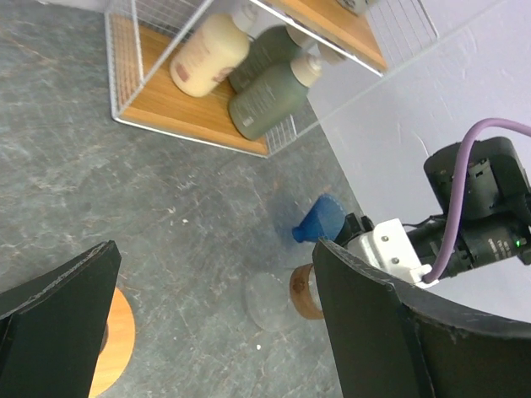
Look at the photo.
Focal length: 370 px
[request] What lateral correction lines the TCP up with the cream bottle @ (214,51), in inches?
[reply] left: 0.1
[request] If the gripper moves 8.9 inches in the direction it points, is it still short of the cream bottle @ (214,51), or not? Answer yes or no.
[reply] yes
